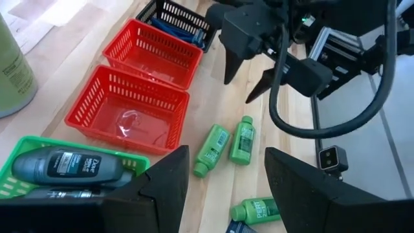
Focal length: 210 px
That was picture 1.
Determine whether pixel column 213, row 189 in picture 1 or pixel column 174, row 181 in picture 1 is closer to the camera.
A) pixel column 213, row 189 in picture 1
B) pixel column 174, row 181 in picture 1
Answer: B
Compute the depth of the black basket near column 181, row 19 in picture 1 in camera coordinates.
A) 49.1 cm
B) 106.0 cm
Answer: A
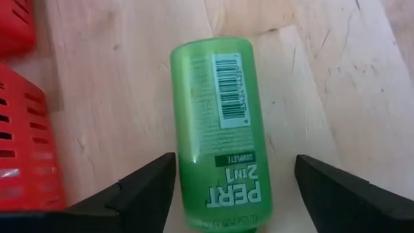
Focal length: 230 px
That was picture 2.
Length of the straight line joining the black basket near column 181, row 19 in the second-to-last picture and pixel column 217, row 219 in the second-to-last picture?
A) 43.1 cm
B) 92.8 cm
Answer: A
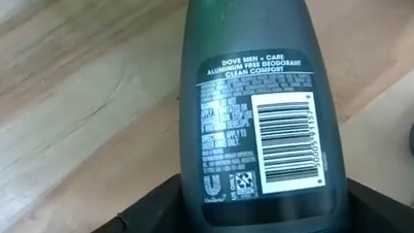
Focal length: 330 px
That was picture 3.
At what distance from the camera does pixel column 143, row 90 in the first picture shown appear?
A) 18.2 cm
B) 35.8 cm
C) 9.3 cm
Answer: B
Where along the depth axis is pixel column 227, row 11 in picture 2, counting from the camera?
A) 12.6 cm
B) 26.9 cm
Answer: A
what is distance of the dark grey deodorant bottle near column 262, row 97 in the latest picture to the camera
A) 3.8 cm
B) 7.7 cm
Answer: B
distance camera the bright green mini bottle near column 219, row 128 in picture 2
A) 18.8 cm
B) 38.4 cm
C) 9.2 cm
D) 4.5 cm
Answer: C
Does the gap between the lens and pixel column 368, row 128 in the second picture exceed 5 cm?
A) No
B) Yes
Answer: B
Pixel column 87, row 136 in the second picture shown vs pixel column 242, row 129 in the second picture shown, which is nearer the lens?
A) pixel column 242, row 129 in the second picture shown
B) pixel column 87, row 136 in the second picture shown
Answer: A
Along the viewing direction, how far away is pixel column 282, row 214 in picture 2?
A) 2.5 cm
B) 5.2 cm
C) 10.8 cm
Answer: C
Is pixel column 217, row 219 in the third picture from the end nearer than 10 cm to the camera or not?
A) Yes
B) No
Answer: B
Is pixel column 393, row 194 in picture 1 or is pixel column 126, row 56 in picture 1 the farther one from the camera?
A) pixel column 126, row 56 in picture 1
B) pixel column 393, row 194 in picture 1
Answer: B
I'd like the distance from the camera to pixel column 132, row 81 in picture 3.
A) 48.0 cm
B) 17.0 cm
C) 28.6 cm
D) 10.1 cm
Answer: D
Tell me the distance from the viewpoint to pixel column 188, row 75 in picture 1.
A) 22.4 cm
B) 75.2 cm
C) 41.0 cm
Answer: C
